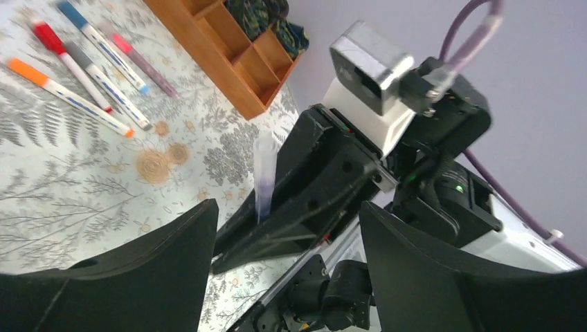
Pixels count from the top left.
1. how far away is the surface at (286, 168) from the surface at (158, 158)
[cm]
24.7 centimeters
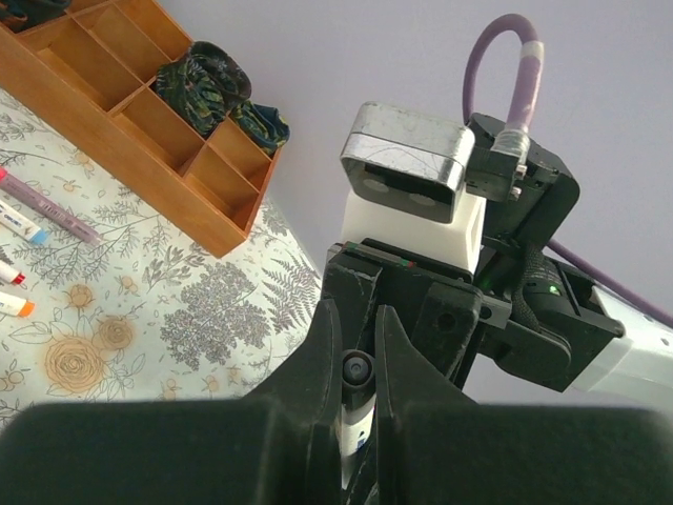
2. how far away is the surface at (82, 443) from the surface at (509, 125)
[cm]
16.4 centimeters
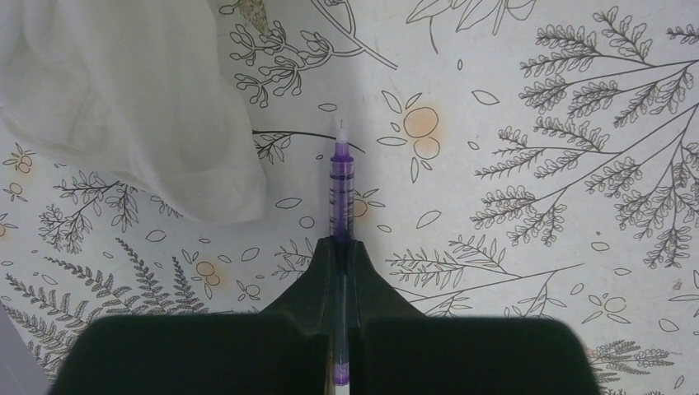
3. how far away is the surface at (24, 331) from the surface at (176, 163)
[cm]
16.4 centimeters
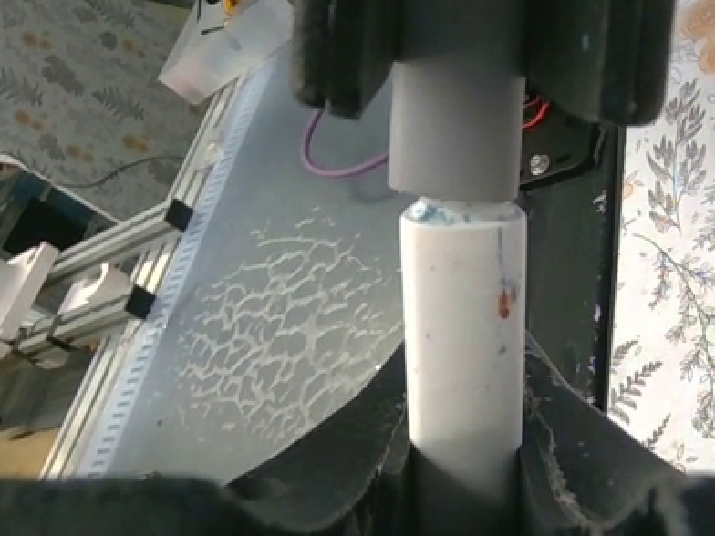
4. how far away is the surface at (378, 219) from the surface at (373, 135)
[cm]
10.8 centimeters
